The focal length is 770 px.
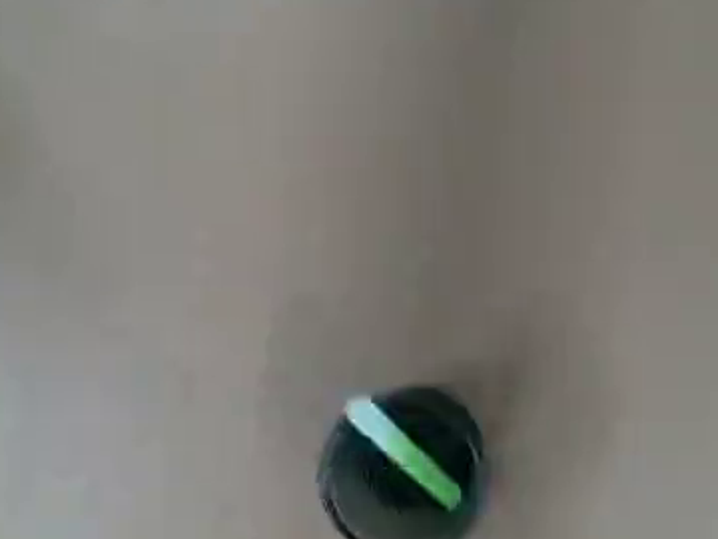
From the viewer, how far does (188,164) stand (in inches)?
21.48

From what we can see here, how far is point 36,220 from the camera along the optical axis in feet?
1.855

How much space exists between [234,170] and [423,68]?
14.5cm

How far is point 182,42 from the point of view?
554 mm

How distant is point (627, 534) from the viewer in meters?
0.467

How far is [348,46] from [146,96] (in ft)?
0.485

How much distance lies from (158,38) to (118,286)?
0.177m

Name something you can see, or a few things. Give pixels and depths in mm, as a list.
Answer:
- green pen (405, 452): 420 mm

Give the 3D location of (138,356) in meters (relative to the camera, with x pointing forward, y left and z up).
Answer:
(0.542, 0.156, -0.062)

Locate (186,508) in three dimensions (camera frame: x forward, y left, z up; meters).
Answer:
(0.526, 0.120, -0.166)

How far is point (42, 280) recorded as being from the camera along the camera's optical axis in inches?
22.09

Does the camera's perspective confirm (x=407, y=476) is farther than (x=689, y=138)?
No

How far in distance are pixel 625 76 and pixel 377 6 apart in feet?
0.547

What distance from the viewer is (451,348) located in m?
0.499

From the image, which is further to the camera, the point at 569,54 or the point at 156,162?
the point at 156,162

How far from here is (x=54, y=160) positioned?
1.858ft

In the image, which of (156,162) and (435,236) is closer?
(435,236)

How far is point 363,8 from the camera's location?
52.9 cm
